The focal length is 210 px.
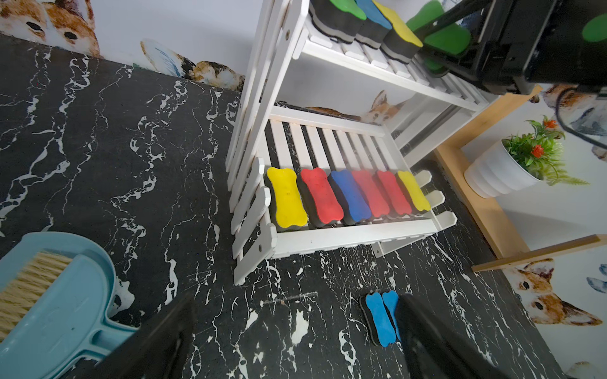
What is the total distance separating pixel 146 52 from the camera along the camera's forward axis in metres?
0.439

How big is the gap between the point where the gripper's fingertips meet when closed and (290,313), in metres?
0.255

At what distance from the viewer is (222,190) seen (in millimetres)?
374

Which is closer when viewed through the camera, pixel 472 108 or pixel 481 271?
pixel 472 108

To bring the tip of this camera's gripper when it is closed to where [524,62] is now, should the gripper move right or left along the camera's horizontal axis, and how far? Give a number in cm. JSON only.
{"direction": "right", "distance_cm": 18.4}

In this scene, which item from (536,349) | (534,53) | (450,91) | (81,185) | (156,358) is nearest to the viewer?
(156,358)

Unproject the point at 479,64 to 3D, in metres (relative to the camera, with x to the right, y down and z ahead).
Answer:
(0.170, -0.105, 0.197)

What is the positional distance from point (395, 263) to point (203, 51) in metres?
0.591

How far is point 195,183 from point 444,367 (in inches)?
14.58

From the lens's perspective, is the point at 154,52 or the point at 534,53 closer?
the point at 534,53

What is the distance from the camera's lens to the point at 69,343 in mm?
205

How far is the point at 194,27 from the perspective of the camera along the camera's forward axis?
419mm

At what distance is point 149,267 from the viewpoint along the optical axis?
0.278m

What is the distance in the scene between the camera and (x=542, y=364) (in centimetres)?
47.3

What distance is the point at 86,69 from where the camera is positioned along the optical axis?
38.8 centimetres

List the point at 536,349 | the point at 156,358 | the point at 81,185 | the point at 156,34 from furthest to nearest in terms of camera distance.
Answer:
the point at 536,349 → the point at 156,34 → the point at 81,185 → the point at 156,358

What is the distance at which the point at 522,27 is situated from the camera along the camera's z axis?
0.172m

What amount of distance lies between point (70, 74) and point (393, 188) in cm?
57.7

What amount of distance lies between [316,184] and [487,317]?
0.536 metres

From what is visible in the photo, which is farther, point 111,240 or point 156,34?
point 156,34

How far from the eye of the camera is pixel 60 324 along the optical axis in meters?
0.211

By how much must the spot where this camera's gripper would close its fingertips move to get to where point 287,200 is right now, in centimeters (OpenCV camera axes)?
(-1.1, -3.5, 13.7)

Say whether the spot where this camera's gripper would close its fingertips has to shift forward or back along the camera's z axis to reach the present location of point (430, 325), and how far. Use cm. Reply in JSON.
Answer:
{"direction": "back", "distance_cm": 2.0}

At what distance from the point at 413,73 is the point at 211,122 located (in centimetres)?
37.3

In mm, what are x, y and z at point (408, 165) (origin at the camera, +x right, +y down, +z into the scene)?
(205, -34, 389)

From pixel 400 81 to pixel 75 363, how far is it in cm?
41.6

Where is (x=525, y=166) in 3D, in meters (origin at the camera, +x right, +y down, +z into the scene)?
(0.540, -0.041, 0.499)
